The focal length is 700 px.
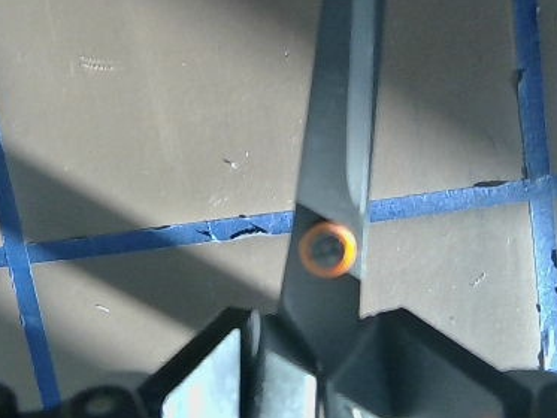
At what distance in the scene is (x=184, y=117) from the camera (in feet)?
0.99

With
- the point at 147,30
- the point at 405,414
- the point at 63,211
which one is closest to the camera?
the point at 405,414

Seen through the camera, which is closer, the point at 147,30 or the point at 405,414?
the point at 405,414

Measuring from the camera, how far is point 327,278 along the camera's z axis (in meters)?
0.13

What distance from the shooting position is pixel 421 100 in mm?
296

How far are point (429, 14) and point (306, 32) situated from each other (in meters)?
0.05

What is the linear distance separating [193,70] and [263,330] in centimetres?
18.3

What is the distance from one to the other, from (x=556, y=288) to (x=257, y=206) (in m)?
0.14

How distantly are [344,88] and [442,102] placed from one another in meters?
0.18

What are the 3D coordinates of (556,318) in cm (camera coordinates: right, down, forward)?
(12.5, 4.9, 32.1)

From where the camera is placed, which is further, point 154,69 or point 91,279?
point 91,279

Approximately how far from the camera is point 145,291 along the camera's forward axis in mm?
325

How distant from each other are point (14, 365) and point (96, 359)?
4.1 cm

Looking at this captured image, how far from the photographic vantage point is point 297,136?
303 mm

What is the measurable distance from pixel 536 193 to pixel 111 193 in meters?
0.19

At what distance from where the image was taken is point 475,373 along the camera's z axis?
0.378 ft

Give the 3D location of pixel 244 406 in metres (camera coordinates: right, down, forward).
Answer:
(-0.007, 0.038, 0.138)

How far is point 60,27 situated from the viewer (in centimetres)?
29.4

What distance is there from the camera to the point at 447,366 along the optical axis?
0.390 ft

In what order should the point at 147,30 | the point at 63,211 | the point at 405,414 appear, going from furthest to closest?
the point at 63,211, the point at 147,30, the point at 405,414

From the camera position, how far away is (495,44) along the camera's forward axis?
0.29 metres

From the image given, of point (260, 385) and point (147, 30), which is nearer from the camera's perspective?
point (260, 385)

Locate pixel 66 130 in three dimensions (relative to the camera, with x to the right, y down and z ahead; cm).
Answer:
(-9.4, -3.5, 30.6)
